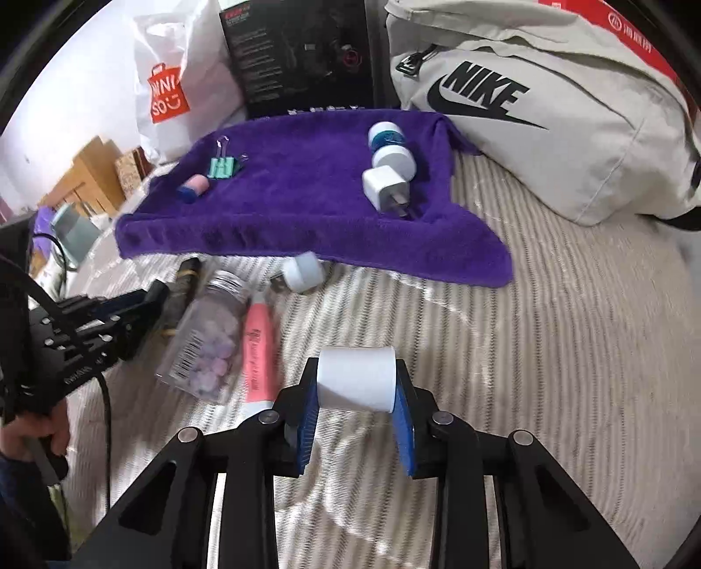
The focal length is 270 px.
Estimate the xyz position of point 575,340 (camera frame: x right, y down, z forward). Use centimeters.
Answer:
(14.6, 2.8, 13.4)

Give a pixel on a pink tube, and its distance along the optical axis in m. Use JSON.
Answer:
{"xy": [258, 345], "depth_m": 0.150}

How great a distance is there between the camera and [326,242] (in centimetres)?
17.1

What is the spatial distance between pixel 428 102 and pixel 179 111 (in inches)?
14.04

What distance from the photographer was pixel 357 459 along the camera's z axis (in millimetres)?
120

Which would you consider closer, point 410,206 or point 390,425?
point 390,425

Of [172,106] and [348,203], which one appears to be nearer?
[348,203]

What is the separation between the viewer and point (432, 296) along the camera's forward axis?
0.541ft

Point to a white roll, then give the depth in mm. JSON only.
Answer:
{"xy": [356, 379], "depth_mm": 101}

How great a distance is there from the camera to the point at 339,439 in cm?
12.7

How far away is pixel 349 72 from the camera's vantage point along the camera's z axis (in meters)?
0.27

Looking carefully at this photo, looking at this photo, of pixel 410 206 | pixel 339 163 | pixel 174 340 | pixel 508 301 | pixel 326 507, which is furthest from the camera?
pixel 339 163

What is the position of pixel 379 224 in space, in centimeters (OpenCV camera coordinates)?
(1.4, -4.3, 15.2)

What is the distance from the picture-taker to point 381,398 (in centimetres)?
10.0

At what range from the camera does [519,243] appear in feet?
0.59

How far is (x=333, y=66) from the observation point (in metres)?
0.26

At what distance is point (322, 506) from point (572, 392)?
15.8 cm

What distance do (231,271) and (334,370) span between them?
141 millimetres

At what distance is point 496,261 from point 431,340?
67mm
